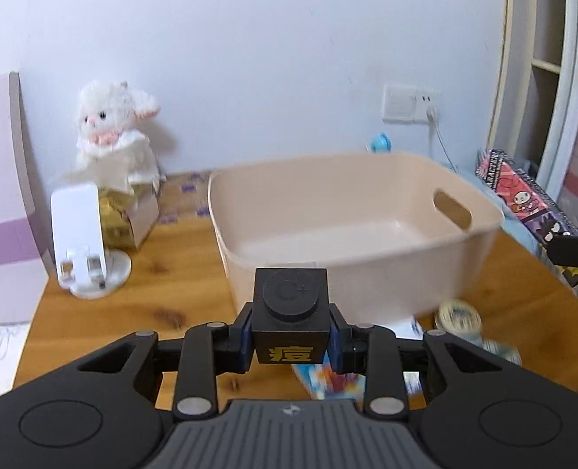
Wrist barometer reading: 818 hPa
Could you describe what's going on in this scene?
A black gripper reaches over a wooden-looking table, with a dark block between its fingers. Behind it is a large, pale open bin, with a white plush toy to the left and a few small items scattered around. A plain pale wall with a white socket plate is in the background.
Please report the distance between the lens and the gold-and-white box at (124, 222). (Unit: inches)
The depth is 16.3 in.
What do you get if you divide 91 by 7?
13
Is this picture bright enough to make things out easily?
Yes, bright and evenly lit
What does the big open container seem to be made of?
It seems to be made of smooth plastic.
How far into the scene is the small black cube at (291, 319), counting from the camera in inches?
4.9 in, roughly.
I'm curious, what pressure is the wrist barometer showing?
The wrist barometer is showing 818 hPa.
